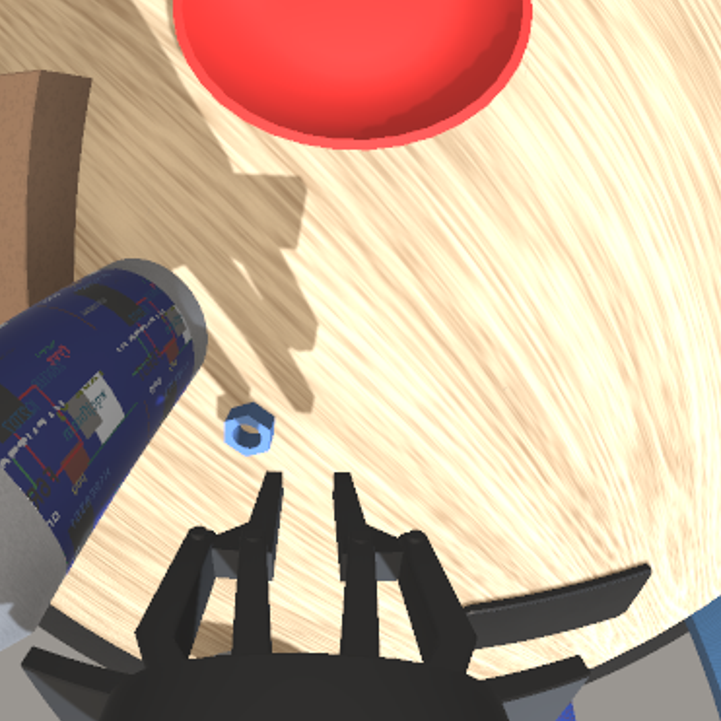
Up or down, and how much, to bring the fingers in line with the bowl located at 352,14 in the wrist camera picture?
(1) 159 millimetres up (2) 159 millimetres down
(1) 159 millimetres up
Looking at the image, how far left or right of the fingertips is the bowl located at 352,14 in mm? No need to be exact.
14 millimetres right
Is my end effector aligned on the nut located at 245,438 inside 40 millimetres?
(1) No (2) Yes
(2) Yes
